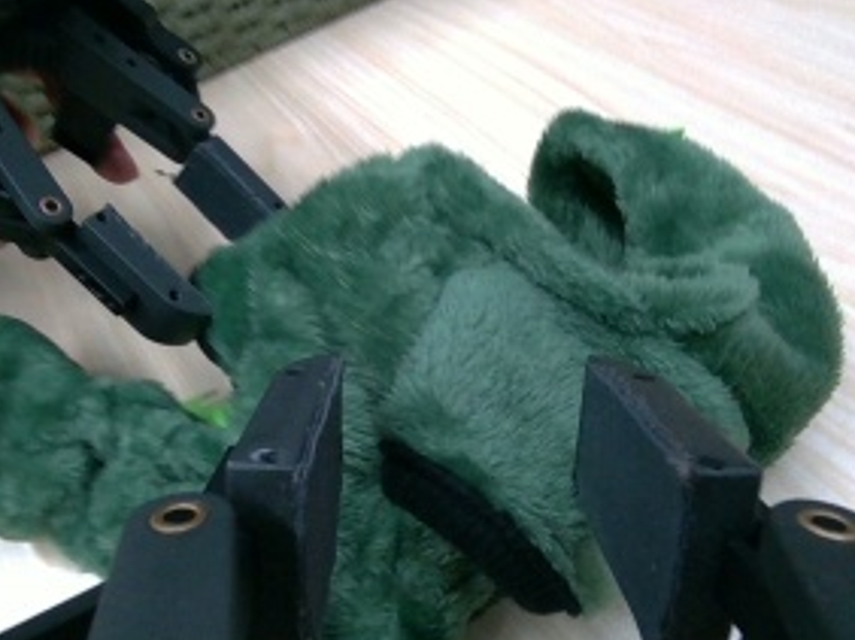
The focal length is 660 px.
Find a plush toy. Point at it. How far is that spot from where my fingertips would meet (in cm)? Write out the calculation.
Where the fingertips would meet: at (448, 396), depth ≈ 11.2 cm
Plush toy: at (444, 280), depth ≈ 16.2 cm
Forward = object depth - fingertip depth = 16.2 - 11.2 = 5.0 cm
Right of the fingertips ≈ 0.3 cm
Down from the fingertips ≈ -2.5 cm
Distance = sqrt(forward^2 + right^2 + down^2) = sqrt(5.0^2 + 0.3^2 + (-2.5)^2) = 5.6 cm
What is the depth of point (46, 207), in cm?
16.4
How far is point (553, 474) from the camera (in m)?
0.139
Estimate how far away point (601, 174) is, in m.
0.176
